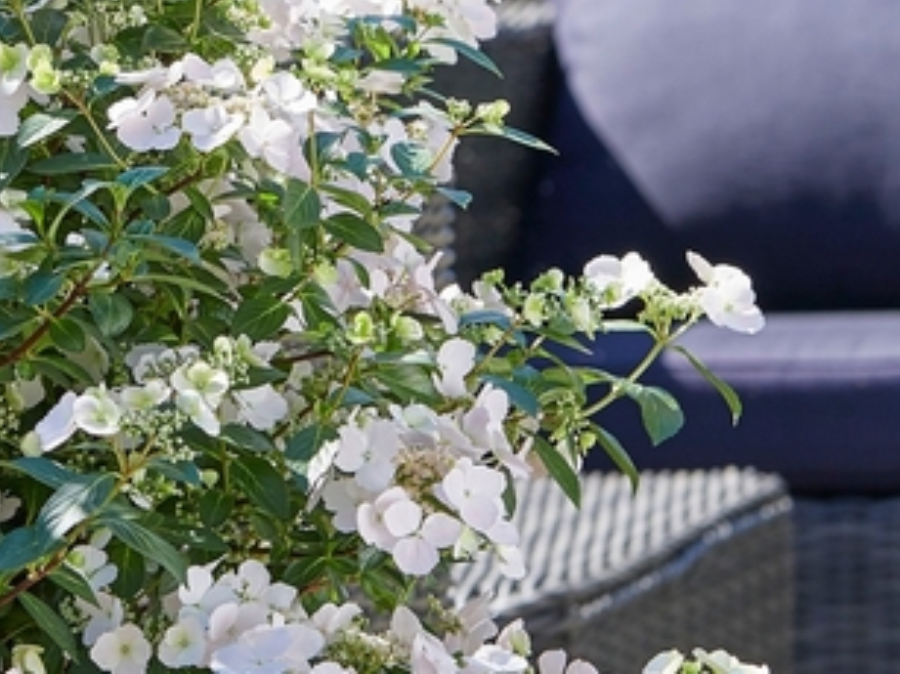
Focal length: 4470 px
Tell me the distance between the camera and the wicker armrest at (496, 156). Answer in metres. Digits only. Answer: 4.52
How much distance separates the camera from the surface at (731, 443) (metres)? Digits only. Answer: 4.21
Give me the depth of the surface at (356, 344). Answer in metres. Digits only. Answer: 2.96
